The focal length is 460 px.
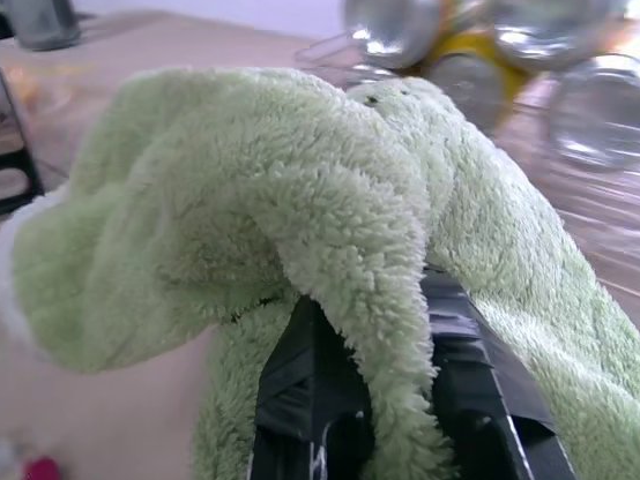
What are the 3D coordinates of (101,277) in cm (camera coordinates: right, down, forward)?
(-5.0, 0.9, 10.4)

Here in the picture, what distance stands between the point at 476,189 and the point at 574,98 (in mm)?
145

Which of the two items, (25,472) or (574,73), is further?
(574,73)

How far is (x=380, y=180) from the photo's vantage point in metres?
0.070

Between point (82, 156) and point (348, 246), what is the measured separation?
92 mm

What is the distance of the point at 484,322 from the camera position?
0.229ft

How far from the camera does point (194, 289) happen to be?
86 mm

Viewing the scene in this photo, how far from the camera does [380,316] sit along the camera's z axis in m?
0.060

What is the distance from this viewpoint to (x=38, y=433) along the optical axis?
0.590 feet

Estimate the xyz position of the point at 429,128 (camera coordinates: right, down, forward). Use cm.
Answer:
(2.6, -2.6, 10.6)

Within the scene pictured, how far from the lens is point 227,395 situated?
7.9 centimetres

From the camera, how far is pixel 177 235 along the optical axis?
0.080 m

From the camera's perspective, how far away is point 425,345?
6.0 centimetres

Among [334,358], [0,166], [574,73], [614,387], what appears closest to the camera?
[334,358]

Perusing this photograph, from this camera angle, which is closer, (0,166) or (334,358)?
(334,358)

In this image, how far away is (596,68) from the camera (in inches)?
7.93

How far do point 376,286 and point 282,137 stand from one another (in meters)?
0.027

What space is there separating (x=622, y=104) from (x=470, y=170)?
0.144 m

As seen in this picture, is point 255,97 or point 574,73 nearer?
point 255,97

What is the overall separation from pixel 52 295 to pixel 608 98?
0.229m

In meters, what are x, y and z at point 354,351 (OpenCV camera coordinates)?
(0.005, 0.015, 0.061)

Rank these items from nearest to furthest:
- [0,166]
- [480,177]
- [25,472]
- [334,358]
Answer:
[334,358] < [480,177] < [25,472] < [0,166]

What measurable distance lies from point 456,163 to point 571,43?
0.482 feet
